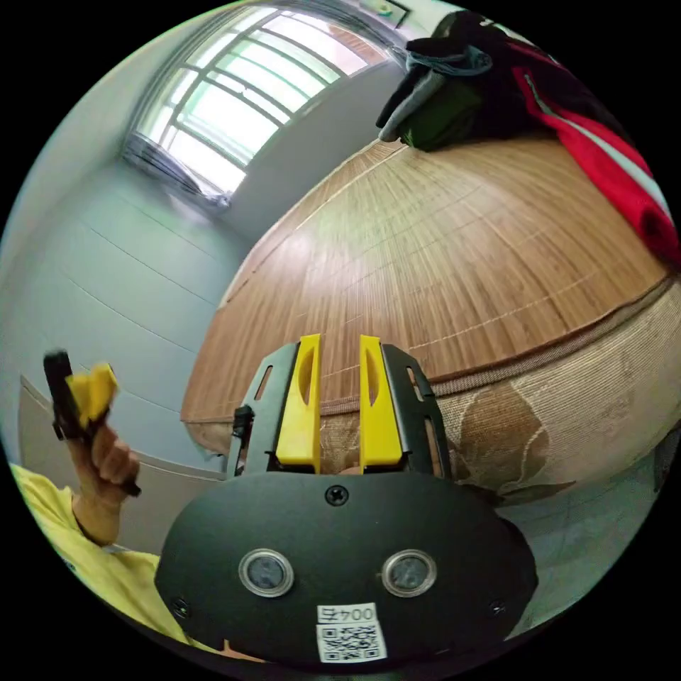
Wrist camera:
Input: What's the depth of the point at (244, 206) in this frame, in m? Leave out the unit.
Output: 2.136
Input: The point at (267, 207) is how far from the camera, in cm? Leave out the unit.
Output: 217.1
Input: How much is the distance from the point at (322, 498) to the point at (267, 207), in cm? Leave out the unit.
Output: 298.8
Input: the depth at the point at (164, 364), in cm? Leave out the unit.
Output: 141.6
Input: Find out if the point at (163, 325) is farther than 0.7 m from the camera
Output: Yes
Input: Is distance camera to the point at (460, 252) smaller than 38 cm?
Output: Yes
